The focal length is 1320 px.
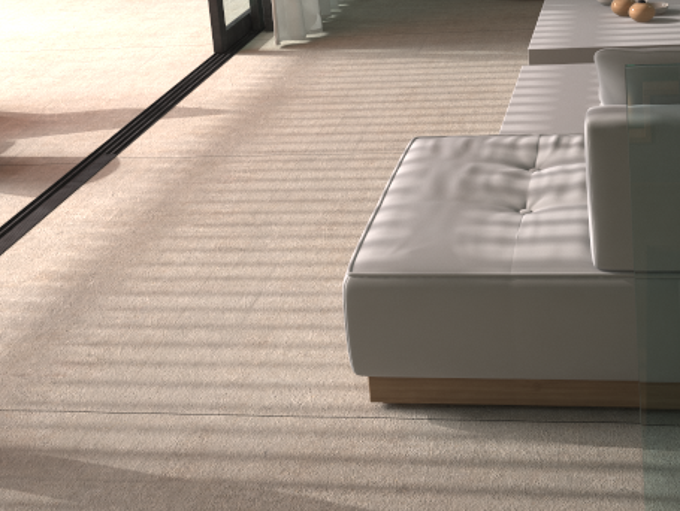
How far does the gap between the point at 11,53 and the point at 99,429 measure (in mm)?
4642

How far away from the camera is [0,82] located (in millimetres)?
6962

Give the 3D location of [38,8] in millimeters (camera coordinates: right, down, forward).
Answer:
(-2030, -1649, 8815)

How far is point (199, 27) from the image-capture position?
307 inches

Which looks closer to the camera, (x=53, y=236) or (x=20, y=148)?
(x=53, y=236)

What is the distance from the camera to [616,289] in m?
3.08

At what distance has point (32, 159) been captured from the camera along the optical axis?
18.6 ft

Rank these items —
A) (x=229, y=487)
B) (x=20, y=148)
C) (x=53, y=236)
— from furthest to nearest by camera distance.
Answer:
1. (x=20, y=148)
2. (x=53, y=236)
3. (x=229, y=487)

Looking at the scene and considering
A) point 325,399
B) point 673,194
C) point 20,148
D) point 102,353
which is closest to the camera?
point 673,194

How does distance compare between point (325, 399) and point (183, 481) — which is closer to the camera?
point (183, 481)

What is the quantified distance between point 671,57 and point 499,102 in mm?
2740

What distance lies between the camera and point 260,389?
354cm

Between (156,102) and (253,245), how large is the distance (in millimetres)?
2003

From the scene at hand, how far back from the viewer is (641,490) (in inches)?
116

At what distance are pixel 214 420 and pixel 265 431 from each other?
150 mm

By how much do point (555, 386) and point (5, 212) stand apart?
257cm

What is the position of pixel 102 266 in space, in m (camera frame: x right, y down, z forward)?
(-0.77, 0.03, 4.42)

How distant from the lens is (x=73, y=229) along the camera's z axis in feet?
15.7

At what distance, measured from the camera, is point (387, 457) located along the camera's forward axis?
318 centimetres

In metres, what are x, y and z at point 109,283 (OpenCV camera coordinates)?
(-0.73, 0.08, 4.29)

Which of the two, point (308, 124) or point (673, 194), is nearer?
point (673, 194)

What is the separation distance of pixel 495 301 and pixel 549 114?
5.46 feet

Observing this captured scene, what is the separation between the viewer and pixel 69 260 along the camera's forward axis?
450 cm
